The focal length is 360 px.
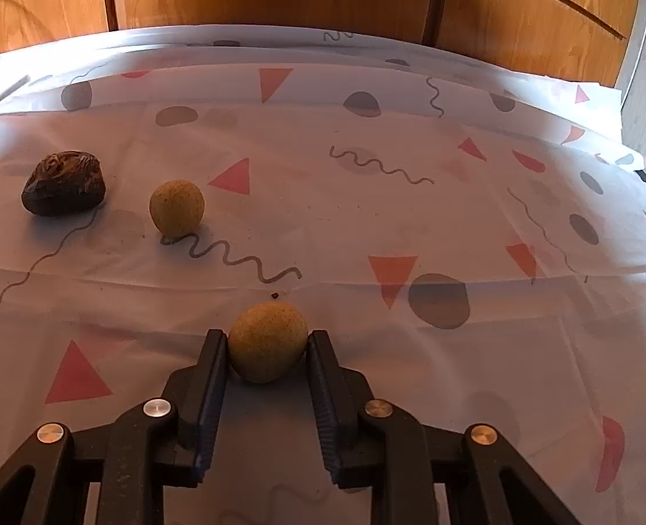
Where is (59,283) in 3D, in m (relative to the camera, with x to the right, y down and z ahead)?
(-0.114, 0.011, 0.125)

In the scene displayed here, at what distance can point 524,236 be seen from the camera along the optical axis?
19.5 centimetres

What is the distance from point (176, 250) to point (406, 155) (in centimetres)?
16.1

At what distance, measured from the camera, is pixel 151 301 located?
131 mm

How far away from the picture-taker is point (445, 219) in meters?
0.192

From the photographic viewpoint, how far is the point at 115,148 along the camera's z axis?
0.193 meters

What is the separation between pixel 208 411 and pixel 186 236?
0.324ft

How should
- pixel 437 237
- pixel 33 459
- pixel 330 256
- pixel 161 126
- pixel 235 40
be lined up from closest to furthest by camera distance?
pixel 33 459
pixel 330 256
pixel 437 237
pixel 161 126
pixel 235 40

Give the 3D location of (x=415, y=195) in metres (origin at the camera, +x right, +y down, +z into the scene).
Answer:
(0.055, -0.038, 0.203)

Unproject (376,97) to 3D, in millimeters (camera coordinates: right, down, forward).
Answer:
(46, -130, 262)

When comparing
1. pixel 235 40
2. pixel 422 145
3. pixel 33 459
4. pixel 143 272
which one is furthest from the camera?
pixel 235 40

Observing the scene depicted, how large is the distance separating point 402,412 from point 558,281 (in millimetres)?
150

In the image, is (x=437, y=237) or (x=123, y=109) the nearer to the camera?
(x=437, y=237)

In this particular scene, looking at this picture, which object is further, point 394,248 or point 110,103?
point 110,103

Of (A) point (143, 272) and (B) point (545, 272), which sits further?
(B) point (545, 272)

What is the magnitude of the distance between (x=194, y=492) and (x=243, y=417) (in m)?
0.031

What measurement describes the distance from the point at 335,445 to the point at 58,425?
2.58 inches

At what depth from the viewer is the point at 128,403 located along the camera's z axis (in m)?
0.102

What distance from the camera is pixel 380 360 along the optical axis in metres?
0.131

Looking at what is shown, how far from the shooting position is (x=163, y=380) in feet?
0.362

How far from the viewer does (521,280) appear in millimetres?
170

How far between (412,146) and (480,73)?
24.0 centimetres

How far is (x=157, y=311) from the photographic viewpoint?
0.421 ft
